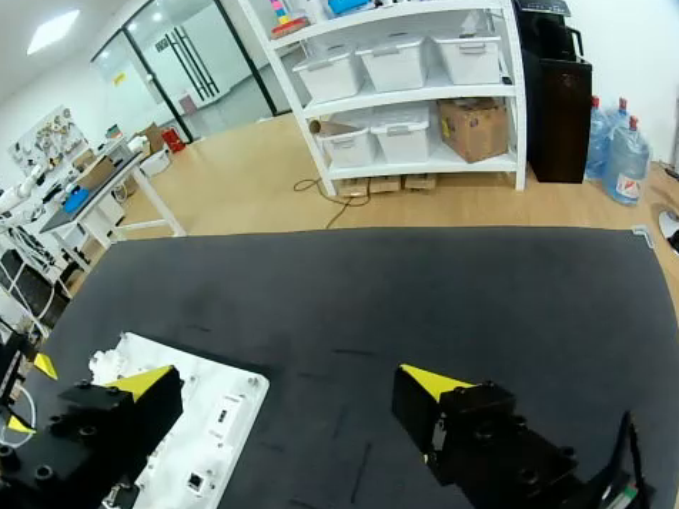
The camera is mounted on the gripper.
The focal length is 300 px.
| nearer of pixel (x=437, y=283) and pixel (x=250, y=288) | pixel (x=437, y=283) |
| nearer of pixel (x=160, y=148) and pixel (x=308, y=23) | pixel (x=308, y=23) |
| nearer of pixel (x=69, y=101) and pixel (x=291, y=101) | pixel (x=291, y=101) |
| depth at pixel (x=542, y=186) | 127 cm |
| direct distance pixel (x=160, y=148)–pixel (x=542, y=186) | 413 cm |
| dist pixel (x=291, y=101) to pixel (x=437, y=283) | 135 cm |
